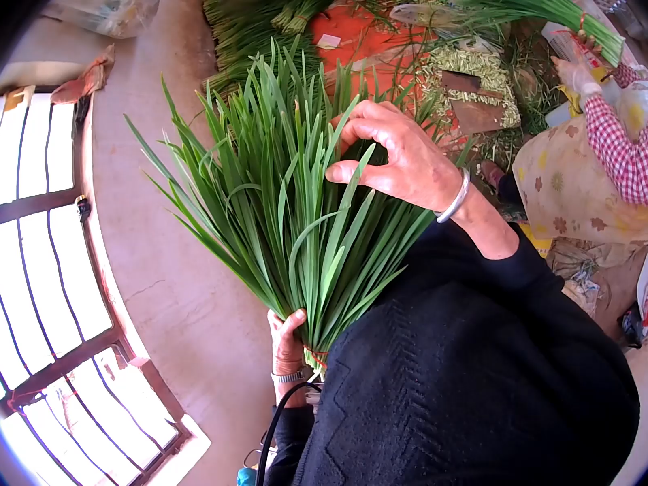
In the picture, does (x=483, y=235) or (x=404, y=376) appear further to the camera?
(x=483, y=235)

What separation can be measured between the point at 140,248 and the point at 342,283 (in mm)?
742

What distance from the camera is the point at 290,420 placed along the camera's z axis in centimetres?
34.8

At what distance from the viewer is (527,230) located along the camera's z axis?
0.75 meters

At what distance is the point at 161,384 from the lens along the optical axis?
1.805 ft

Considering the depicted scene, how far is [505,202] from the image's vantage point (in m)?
0.97

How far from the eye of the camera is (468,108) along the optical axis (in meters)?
0.86

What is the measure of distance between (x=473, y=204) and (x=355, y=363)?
19.7cm

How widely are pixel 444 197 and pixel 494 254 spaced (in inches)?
4.29

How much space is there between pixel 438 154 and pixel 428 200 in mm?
43

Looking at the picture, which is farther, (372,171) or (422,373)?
(372,171)

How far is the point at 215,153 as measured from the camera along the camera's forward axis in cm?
21.8

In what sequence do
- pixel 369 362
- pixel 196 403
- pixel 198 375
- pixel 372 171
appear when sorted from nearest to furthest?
1. pixel 372 171
2. pixel 369 362
3. pixel 196 403
4. pixel 198 375

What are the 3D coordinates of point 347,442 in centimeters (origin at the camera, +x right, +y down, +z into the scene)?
(1.6, 15.8, 14.9)

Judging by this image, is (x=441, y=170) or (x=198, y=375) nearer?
(x=441, y=170)

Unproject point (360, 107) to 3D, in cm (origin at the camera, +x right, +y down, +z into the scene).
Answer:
(3.5, -13.3, 21.7)

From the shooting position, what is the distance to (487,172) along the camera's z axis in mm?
978

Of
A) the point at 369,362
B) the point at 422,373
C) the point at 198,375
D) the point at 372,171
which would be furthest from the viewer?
the point at 198,375

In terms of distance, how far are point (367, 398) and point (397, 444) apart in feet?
0.20

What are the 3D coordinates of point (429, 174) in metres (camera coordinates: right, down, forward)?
(0.085, -0.056, 0.183)

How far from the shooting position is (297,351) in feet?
1.31

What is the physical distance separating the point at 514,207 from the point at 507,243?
0.99 meters

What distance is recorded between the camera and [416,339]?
214 millimetres
